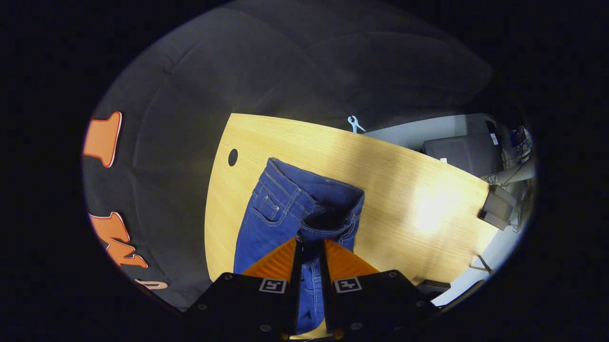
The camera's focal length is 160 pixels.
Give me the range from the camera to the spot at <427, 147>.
The camera is 399 mm from the spot at <427, 147>.

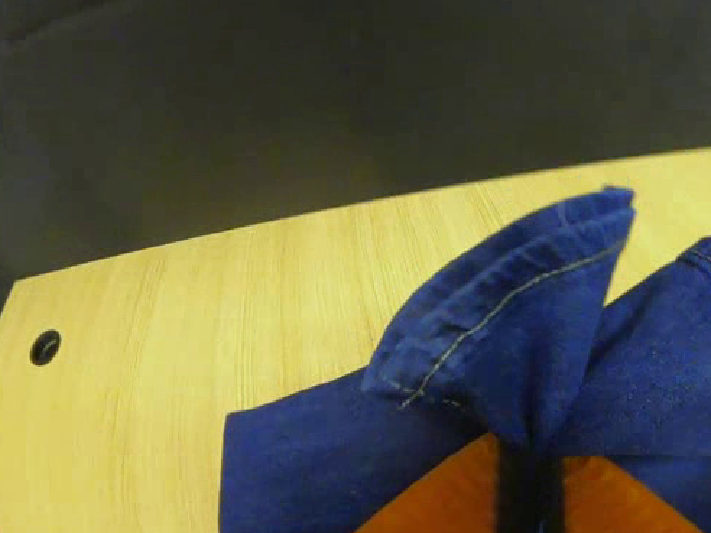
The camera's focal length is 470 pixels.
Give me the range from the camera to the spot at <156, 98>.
The camera is 339 mm from the spot at <156, 98>.

